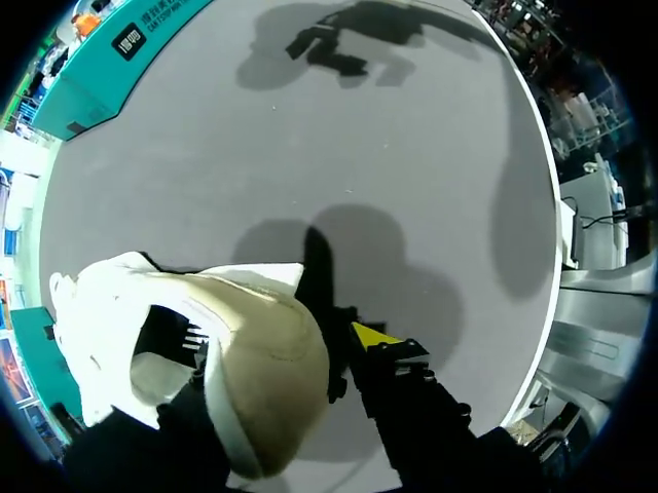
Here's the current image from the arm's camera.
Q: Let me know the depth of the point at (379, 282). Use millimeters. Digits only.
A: 150
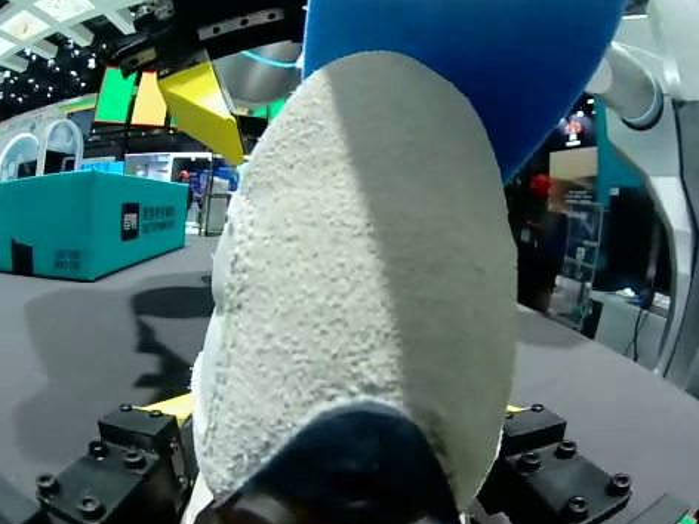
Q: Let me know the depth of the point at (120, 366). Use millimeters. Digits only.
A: 148
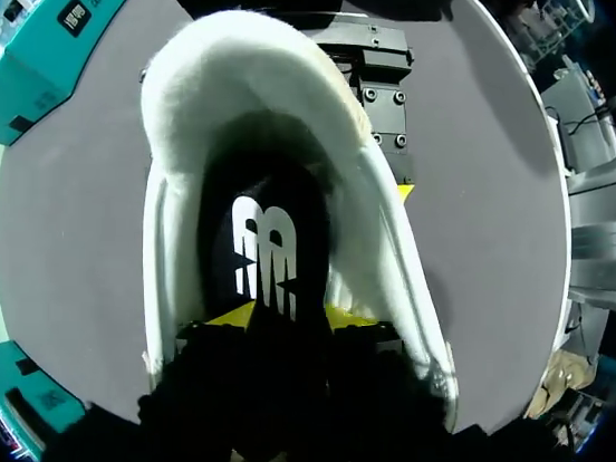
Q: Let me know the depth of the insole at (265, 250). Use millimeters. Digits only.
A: 106
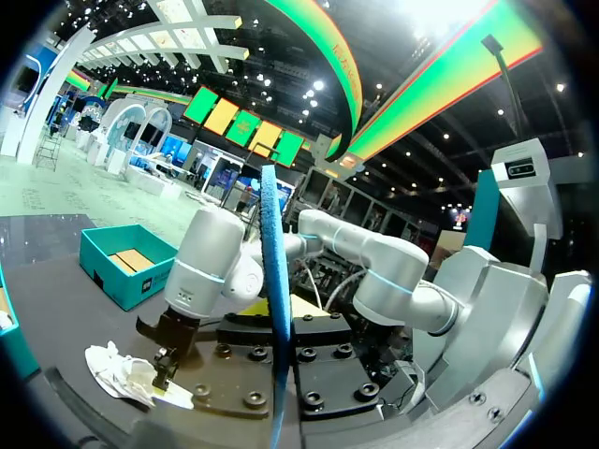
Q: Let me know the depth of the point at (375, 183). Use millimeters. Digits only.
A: 7138
